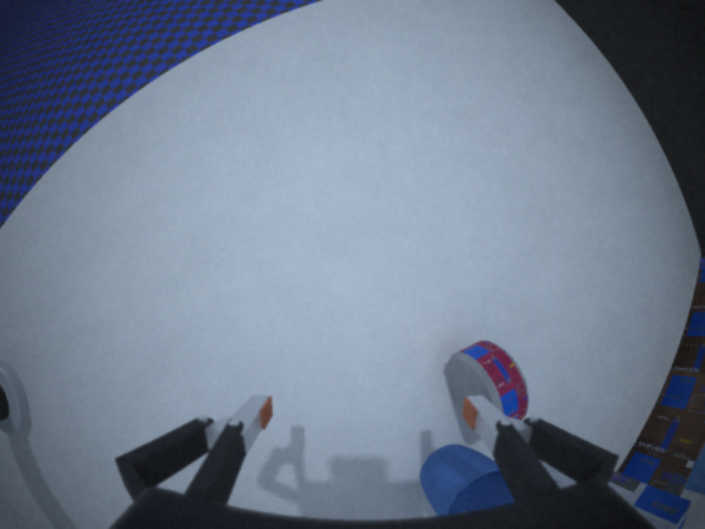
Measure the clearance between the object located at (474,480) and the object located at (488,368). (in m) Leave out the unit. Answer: 0.02
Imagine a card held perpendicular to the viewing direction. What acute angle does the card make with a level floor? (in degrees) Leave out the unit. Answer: 13
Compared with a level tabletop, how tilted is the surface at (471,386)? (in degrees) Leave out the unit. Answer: 90
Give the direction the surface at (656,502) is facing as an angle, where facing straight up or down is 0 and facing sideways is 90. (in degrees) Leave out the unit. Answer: 90
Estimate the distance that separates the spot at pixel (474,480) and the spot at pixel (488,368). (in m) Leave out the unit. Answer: 0.10
